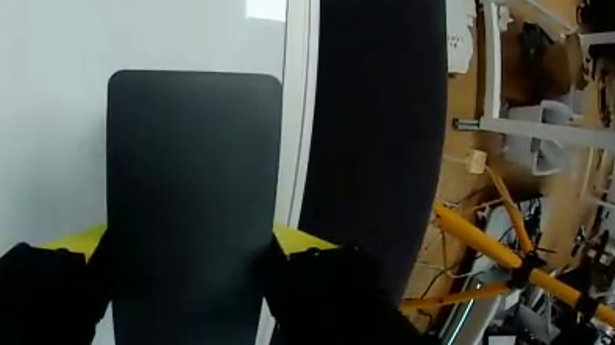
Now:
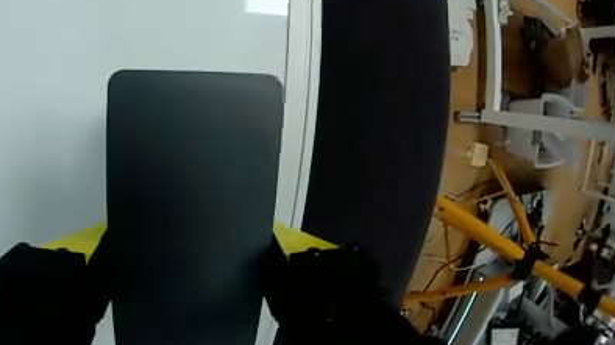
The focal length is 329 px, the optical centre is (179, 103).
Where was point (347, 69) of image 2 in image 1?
[344, 76]
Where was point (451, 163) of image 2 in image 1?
[449, 170]
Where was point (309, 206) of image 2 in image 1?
[306, 208]
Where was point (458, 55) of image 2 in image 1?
[456, 62]
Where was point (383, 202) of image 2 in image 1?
[380, 208]
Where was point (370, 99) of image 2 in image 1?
[368, 106]
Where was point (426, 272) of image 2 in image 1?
[423, 279]
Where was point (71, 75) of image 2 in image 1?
[70, 80]
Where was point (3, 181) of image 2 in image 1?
[2, 185]
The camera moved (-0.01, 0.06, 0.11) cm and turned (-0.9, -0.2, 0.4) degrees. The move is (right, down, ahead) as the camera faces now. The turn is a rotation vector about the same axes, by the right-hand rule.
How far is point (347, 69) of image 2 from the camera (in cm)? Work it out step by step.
Match in image 1: (344, 76)
Lens distortion: too large to triangulate
Depth: about 15.8 cm
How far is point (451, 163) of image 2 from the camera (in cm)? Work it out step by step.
Match in image 1: (449, 170)
Lens distortion: too large to triangulate
Depth: about 92.3 cm
